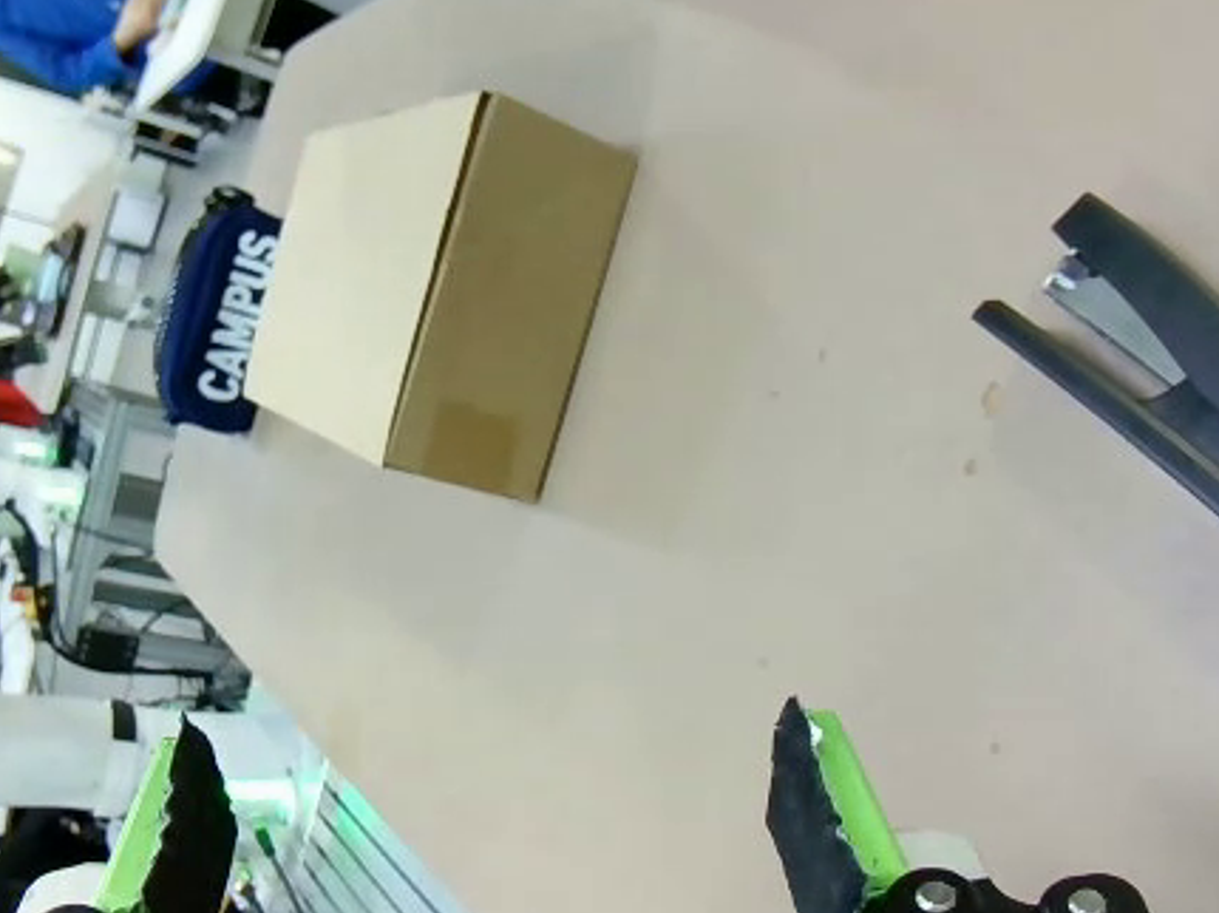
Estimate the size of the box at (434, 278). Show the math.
Real span ≈ 18.0 cm
Endpoints: (381, 462), (488, 95)
Apparent span = √((488 - 381)² + (462 - 95)²) = 382 px
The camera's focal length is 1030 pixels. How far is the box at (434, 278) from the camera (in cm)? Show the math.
Distance from the camera = focal length · real span / apparent span = 1030 · 18.0 / 382 = 48.5 cm
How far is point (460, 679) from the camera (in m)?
0.54
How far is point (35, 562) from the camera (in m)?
2.43
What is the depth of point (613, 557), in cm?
45.4
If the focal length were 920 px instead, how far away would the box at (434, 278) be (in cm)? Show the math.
Distance from the camera = focal length · real span / apparent span = 920 · 18.0 / 382 = 43.4 cm
